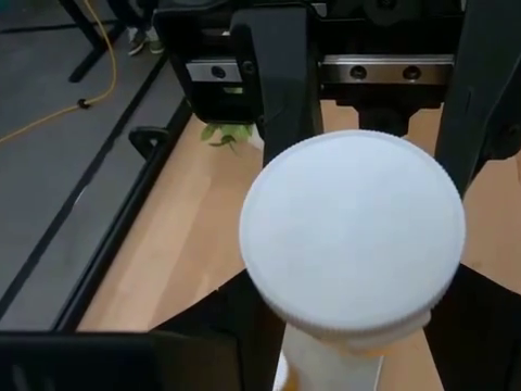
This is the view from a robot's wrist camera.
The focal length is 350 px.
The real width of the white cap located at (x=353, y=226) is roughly 4.6 cm.
